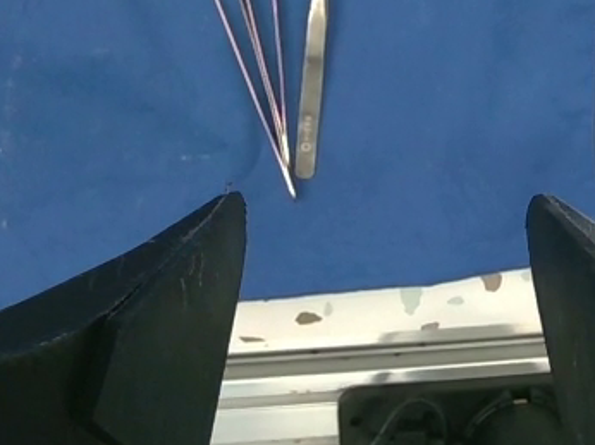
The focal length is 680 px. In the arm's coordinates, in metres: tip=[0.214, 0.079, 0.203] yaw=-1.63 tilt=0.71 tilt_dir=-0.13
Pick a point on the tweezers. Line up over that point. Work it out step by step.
Tweezers: pixel (313, 43)
Spot straight below the gripper: (366, 103)
Gap right in the picture ≈ -0.025 m
Gap up in the picture ≈ 0.030 m
Picture right, in the arm's axes = (cos(yaw), sin(yaw)) = (cos(-1.63), sin(-1.63)) = (-0.059, -0.998)
Picture up, in the arm's axes = (-sin(yaw), cos(yaw)) = (0.998, -0.059)
Move = gap right × picture right + gap up × picture up = -0.025 × (-0.059, -0.998) + 0.030 × (0.998, -0.059) = (0.031, 0.023) m
Target = tip + move = (0.214, 0.079) + (0.031, 0.023) = (0.245, 0.102) m
Length of the move = √(0.031² + 0.023²) = 0.039 m
Lined up already (within 0.02 m)? 0.039 ≥ 0.02, so no
